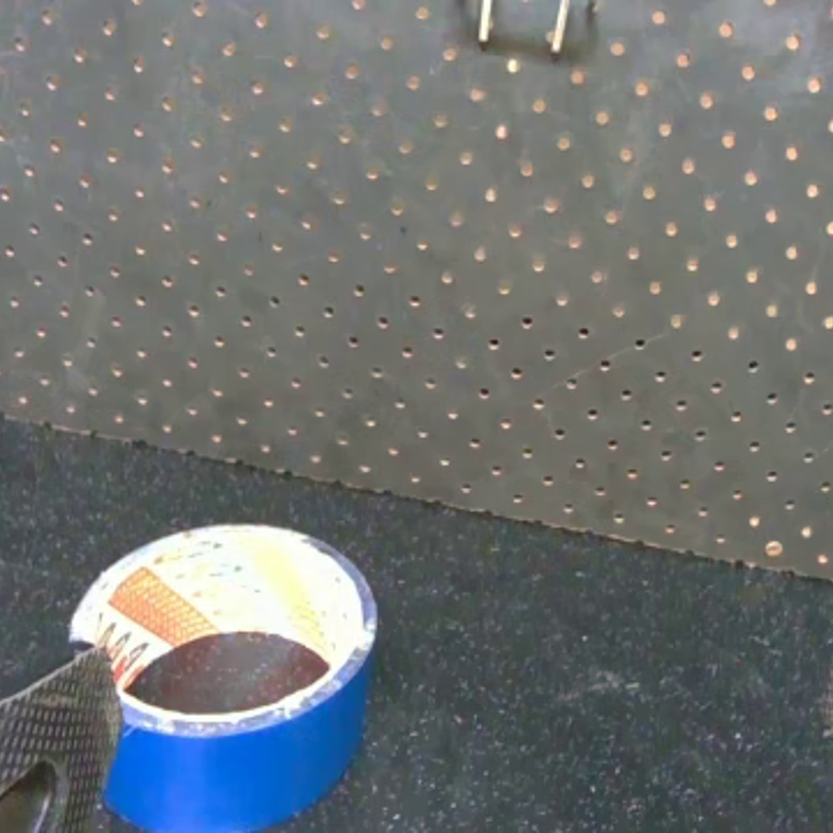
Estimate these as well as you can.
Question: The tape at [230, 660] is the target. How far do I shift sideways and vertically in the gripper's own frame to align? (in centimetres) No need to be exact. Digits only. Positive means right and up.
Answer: (-9, -14)

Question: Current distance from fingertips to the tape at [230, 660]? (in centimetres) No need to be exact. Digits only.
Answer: 21

